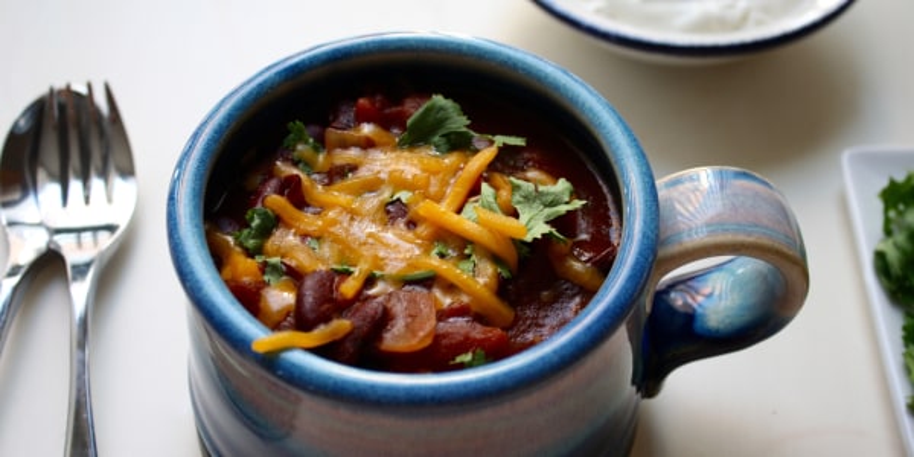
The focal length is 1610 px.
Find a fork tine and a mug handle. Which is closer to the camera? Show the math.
Fork tine: pixel (95, 150), depth ≈ 46.0 cm
Mug handle: pixel (735, 274), depth ≈ 38.4 cm
Depths: 38.4 < 46.0
Closer to the camera: mug handle
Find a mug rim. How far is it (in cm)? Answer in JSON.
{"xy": [418, 384], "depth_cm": 32.0}
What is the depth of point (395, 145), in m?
0.387
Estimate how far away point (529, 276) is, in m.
0.363
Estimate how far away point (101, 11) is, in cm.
51.7
